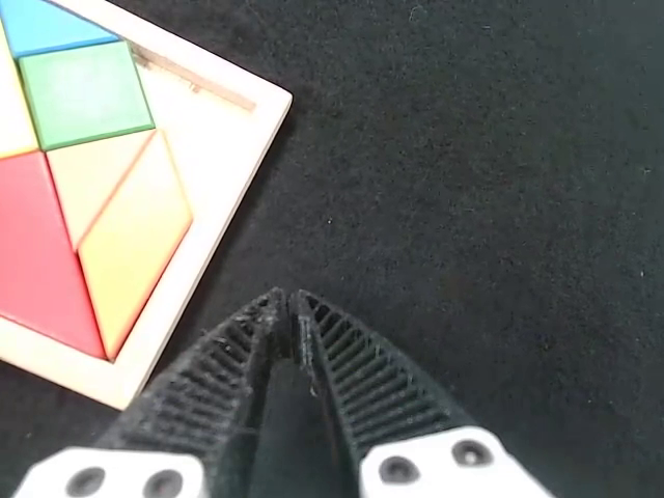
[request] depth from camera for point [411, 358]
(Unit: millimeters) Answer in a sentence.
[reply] Along the camera's viewing axis, point [411, 358] is 164 mm out.
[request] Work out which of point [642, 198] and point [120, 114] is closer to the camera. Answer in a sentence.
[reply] Looking at point [642, 198] and point [120, 114], what sits nearer the lens is point [120, 114].
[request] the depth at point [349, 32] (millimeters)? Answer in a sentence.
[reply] From the look of it, point [349, 32] is 202 mm from the camera.
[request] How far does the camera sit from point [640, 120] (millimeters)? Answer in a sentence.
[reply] The distance between the camera and point [640, 120] comes out to 223 mm.
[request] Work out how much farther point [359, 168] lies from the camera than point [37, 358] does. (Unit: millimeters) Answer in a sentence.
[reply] In this image, point [359, 168] is behind point [37, 358] by roughly 46 mm.
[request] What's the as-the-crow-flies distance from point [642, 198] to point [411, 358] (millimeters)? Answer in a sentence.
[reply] The 3D distance between point [642, 198] and point [411, 358] comes to 133 mm.
